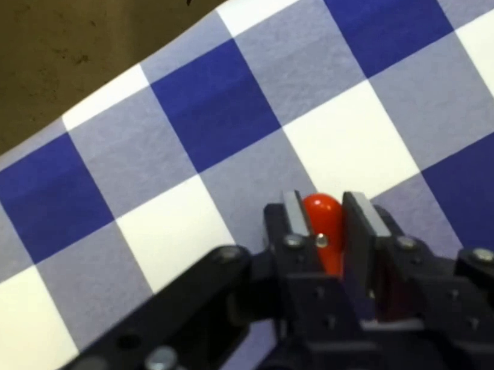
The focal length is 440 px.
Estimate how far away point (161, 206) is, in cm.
19.2
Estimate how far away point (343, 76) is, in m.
0.188
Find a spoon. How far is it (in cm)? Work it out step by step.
Position in the image: (325, 221)
Edges: (318, 193), (342, 270)
Size in pixels = sqrt((342 - 318)**2 + (270 - 193)**2) = 81 px
Physical size ~ 3.1 cm
Depth = focal length * physical size / size in pixels = 440 * 3.1 / 81 = 16.8 cm
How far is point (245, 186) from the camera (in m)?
0.189
